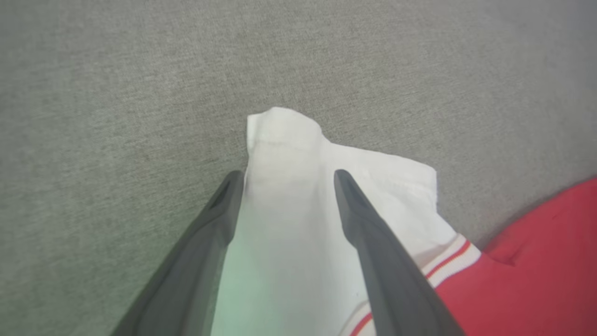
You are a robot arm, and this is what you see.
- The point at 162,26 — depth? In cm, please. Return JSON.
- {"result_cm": 14.2}
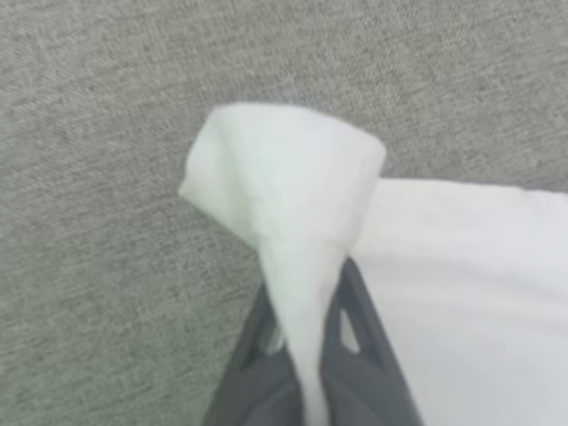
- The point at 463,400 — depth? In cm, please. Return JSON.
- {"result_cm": 14.3}
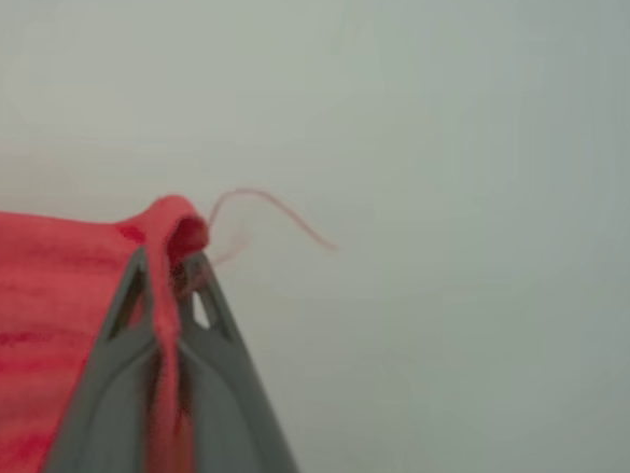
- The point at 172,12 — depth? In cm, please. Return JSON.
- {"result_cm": 21.0}
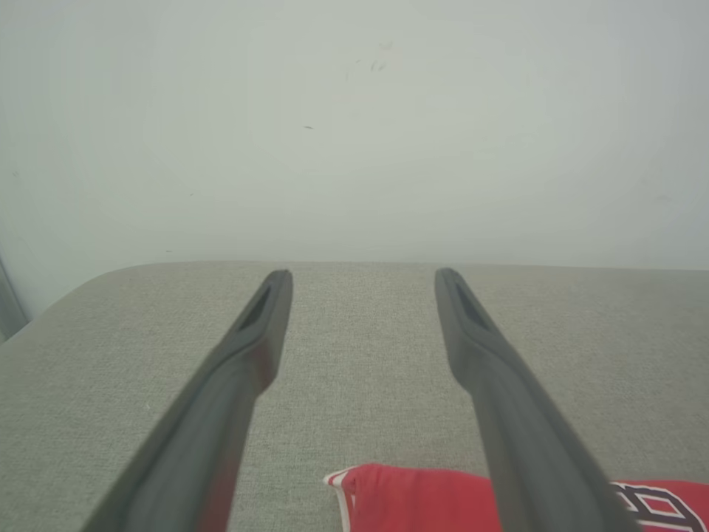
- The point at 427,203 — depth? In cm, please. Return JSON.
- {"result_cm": 63.7}
